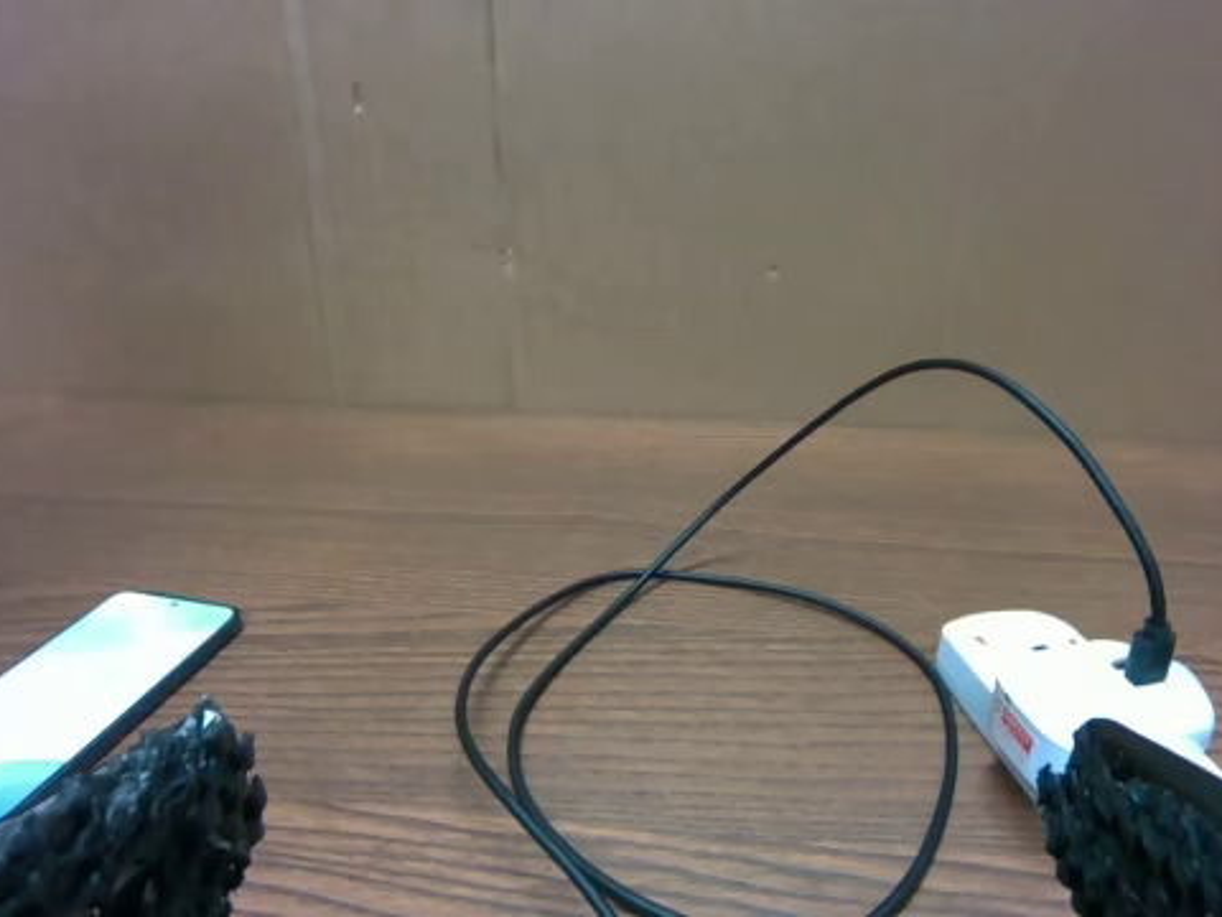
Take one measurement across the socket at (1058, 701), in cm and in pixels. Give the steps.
True span ~ 9.1 cm
Edge pixels: (963, 711), (1203, 686)
Span in pixels = sqrt((1203 - 963)**2 + (711 - 686)**2) = 241 px
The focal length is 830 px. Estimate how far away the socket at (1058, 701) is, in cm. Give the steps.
Distance = focal length * true span / span in pixels = 830 * 9.1 / 241 = 31.3 cm
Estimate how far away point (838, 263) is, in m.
0.581
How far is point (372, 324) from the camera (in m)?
0.635
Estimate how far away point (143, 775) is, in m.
0.075
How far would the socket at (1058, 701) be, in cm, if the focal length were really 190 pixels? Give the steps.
Distance = focal length * true span / span in pixels = 190 * 9.1 / 241 = 7.2 cm
